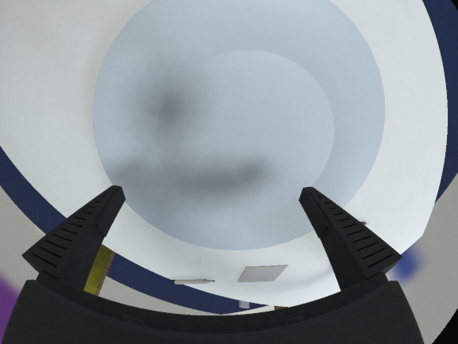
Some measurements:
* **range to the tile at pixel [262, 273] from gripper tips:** 280 mm
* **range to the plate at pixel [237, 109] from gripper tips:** 70 mm
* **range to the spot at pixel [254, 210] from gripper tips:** 108 mm
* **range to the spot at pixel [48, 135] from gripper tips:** 213 mm
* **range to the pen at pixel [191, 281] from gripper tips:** 308 mm
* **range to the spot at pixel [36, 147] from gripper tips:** 256 mm
